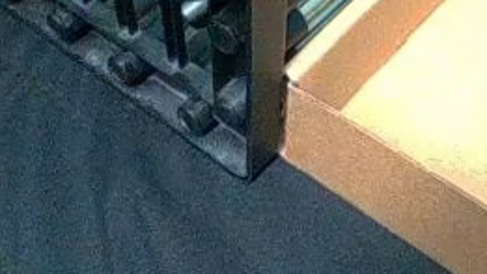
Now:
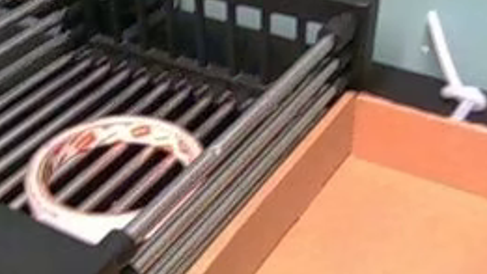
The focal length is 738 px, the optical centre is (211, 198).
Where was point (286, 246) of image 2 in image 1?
out of view
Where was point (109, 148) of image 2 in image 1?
out of view
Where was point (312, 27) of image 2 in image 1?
out of view
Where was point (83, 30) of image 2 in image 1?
out of view
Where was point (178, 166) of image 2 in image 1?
out of view
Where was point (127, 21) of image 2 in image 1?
out of view
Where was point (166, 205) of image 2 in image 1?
out of view
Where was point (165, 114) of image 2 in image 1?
out of view
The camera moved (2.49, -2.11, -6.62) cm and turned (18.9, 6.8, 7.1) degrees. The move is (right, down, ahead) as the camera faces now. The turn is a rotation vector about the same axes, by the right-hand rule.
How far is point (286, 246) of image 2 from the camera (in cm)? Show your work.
Match in image 1: out of view, so can't triangulate
Estimated depth ≈ 36.0 cm
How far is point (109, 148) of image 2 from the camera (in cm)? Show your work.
Match in image 1: out of view, so can't triangulate
Estimated depth ≈ 41.4 cm
